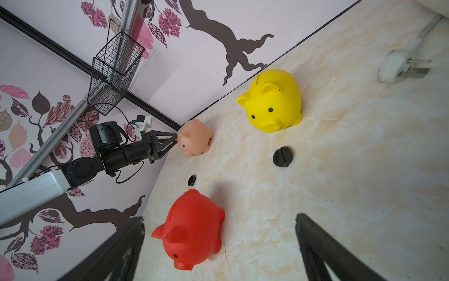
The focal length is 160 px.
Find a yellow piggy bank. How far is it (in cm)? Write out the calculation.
Pixel: (270, 101)
Edges: (256, 76), (289, 125)
Apparent size = √((289 - 256)² + (125 - 76)²) = 59 px
Actual size ≈ 10.5 cm
Depth = focal length × actual size / apparent size = 160 × 10.5 / 59 = 28.5 cm
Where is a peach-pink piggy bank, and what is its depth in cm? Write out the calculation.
Pixel: (195, 135)
Edges: (186, 156), (203, 123)
Apparent size = √((203 - 186)² + (156 - 123)²) = 37 px
Actual size ≈ 11.8 cm
Depth = focal length × actual size / apparent size = 160 × 11.8 / 37 = 51.0 cm
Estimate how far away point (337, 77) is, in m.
0.290
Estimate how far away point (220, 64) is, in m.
0.602
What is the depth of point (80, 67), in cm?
76.9
